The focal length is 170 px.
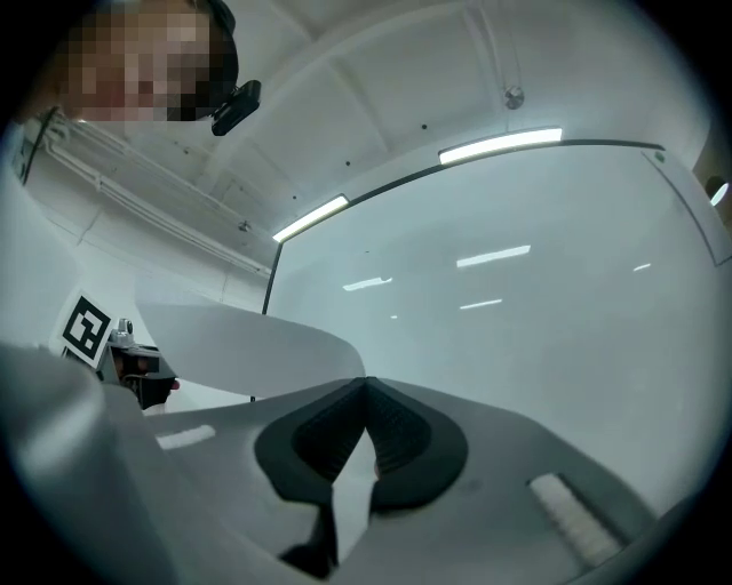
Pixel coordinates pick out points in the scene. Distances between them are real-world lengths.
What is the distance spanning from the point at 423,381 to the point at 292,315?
0.909 ft

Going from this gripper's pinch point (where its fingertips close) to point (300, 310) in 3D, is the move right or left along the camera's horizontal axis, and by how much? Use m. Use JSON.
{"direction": "left", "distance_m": 0.126}

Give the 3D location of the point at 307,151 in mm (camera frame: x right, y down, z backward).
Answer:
(-798, -1881, -1902)

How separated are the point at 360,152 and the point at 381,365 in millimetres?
2590

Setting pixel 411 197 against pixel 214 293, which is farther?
pixel 214 293

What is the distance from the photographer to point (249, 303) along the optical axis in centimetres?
290.7

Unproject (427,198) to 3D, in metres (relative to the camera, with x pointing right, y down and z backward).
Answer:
(0.107, -0.161, -0.273)

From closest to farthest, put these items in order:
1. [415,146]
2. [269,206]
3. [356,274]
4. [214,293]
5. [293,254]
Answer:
[356,274]
[293,254]
[415,146]
[214,293]
[269,206]

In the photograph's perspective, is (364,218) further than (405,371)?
Yes

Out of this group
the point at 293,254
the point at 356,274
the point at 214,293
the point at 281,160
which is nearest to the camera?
the point at 356,274

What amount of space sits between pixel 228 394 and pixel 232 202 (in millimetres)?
3383

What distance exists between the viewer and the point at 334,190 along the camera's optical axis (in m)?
2.42

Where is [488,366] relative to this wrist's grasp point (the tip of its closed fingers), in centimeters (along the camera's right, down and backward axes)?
(13.9, 2.9, -4.8)

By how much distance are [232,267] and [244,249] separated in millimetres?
407

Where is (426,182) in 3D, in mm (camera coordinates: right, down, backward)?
(113, -205, -287)

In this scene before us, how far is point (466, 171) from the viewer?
0.25 metres

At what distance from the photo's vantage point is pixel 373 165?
2.00 meters

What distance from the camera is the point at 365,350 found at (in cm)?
23.5

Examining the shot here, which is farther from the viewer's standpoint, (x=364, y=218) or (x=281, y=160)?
(x=281, y=160)

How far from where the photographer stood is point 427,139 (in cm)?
166.3

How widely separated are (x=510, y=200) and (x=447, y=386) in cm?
27.2

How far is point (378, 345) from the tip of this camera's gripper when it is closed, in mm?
126

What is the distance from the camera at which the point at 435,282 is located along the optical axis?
0.716 feet

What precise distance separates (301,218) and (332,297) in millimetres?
1937

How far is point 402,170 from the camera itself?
2.01 metres

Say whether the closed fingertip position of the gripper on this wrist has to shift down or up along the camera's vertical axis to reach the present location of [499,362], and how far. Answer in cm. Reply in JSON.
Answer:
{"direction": "down", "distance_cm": 2.5}

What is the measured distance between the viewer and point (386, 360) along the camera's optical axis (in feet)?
0.70
